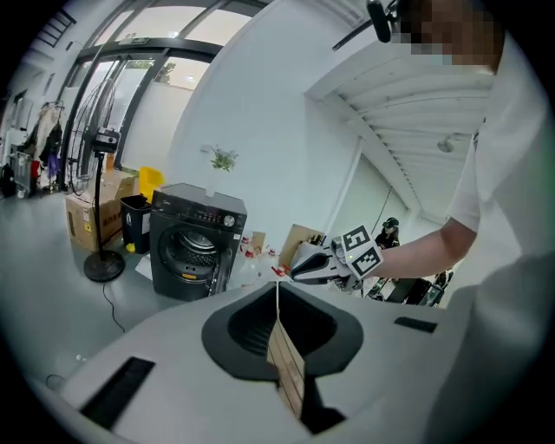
Of the spot at pixel (202, 167) and the spot at pixel (296, 172), the lower depth value goes to the spot at pixel (202, 167).
From the lens, the spot at pixel (381, 162) is about 2.03 m away.
As the crow flies, the spot at pixel (202, 167) to the spot at pixel (381, 162) is 3.01 m.
The depth of the spot at pixel (199, 137) is 1.11 m.
The spot at pixel (199, 137) and the spot at pixel (397, 212) sit about 4.82 m from each other.
From the lens, the spot at pixel (242, 202) is about 1.12 m away.
